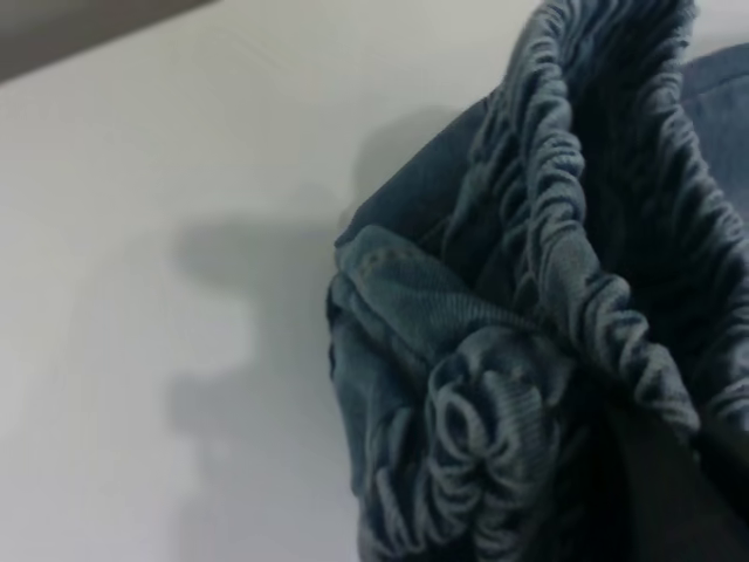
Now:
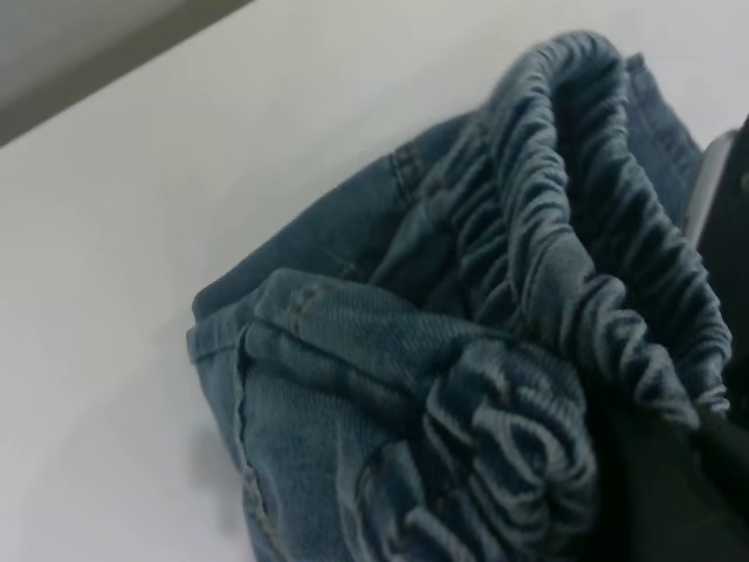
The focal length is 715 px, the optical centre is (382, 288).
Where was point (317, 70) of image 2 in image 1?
out of view
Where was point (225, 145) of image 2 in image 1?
[445, 41]
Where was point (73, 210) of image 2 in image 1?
[292, 79]
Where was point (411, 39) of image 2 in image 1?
out of view
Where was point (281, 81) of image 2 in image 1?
out of view
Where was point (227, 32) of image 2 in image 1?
out of view
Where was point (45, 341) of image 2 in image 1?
[249, 203]
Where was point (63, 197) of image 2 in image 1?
[285, 64]
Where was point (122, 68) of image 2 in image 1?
out of view
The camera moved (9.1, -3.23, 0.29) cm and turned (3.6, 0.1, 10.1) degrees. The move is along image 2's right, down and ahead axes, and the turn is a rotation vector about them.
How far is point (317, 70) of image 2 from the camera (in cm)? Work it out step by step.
Match in image 1: out of view, so can't triangulate
Depth ≈ 37.7 cm
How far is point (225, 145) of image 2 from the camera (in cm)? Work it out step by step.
Match in image 1: (445, 41)
Lens distortion: small
Corrected for the turn = (445, 41) rotated by (-3.6, -0.1, -10.1) degrees = (403, 83)
Parallax in x = 403 - 225 = 178 px
Pixels from centre = 403 - 382 = 21 px
Depth = (focal length * move right - pixels from centre * move ahead) / parallax = (715 * 9.1 - 21 * 0.29) / 178 = (6506.5 - 6.09) / 178 = 6500.41 / 178 = 36.5 cm
